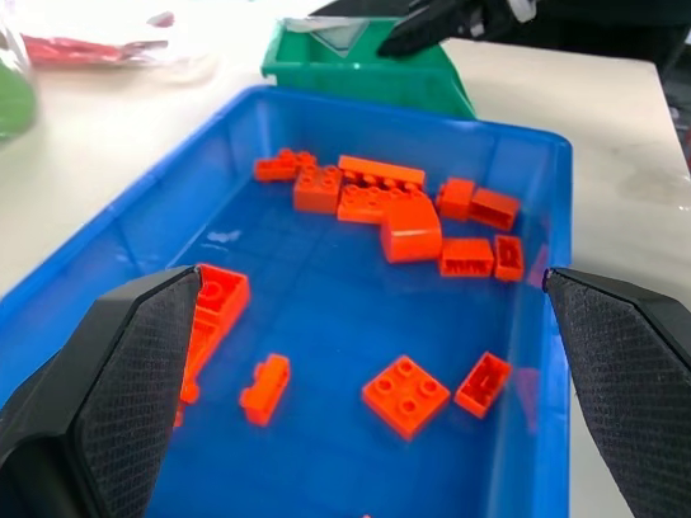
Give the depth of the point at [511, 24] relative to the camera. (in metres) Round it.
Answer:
0.34
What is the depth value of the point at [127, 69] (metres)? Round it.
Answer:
0.53
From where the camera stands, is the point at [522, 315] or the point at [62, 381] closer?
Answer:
point at [62, 381]
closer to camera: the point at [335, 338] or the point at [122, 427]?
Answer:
point at [122, 427]
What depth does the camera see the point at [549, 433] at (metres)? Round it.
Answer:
0.17
